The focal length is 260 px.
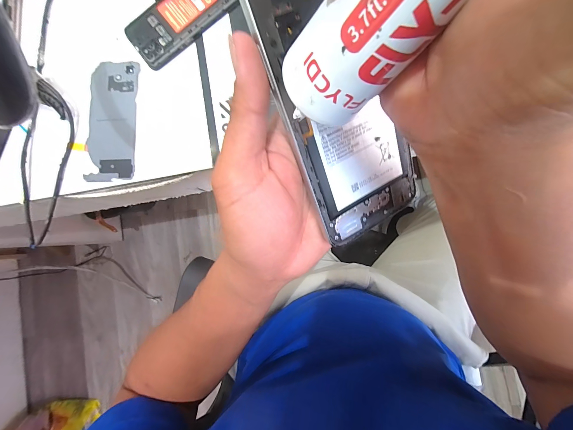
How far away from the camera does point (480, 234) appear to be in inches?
5.15

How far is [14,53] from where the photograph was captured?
0.083 metres

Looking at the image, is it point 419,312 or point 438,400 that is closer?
point 438,400

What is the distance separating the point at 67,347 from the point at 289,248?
1678mm

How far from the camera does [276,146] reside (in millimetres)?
140

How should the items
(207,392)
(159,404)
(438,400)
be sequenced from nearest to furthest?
(438,400)
(159,404)
(207,392)

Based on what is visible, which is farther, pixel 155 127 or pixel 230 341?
pixel 155 127

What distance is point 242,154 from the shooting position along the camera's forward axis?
0.407 ft

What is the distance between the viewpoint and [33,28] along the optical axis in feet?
1.244

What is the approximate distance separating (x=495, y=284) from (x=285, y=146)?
5.79 inches

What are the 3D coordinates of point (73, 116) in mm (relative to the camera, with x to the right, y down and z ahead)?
(-277, -129, 336)

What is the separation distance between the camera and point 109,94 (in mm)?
339

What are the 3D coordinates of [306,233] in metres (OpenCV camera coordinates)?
(0.013, 0.012, 0.167)

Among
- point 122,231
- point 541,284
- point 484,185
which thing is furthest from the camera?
point 122,231

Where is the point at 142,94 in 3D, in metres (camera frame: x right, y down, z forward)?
(-0.190, -0.159, 0.341)

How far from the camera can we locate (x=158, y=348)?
0.243 m

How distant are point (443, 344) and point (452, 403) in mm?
234

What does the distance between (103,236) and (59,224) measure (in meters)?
0.190

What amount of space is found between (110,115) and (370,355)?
1.387ft

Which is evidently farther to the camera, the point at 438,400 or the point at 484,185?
the point at 438,400

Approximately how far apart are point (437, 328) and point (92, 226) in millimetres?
1188

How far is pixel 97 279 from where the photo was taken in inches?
46.03

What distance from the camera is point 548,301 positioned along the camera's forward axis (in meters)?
0.139
